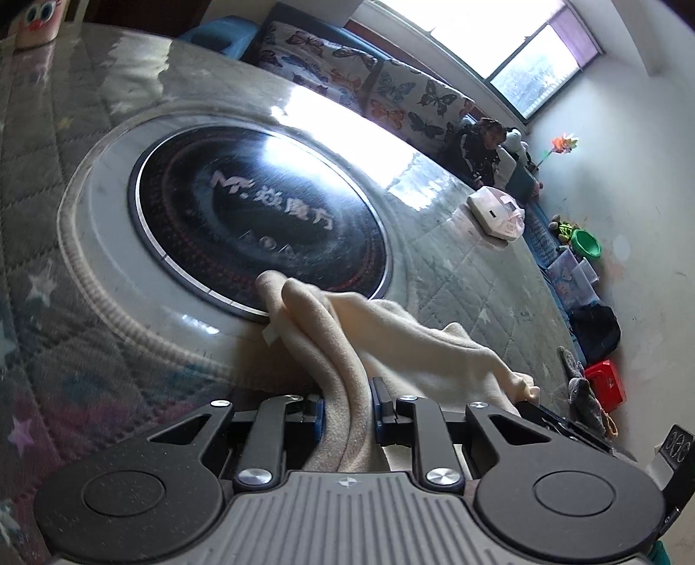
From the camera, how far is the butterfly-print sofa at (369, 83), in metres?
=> About 1.480 m.
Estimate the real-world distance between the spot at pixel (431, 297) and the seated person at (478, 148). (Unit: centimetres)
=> About 182.9 cm.
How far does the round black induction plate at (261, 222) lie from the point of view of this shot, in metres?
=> About 0.234 m.
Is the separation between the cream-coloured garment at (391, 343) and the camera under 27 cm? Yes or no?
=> Yes.
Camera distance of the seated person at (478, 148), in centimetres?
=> About 169.5 cm.
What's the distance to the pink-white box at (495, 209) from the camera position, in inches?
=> About 20.2 in.
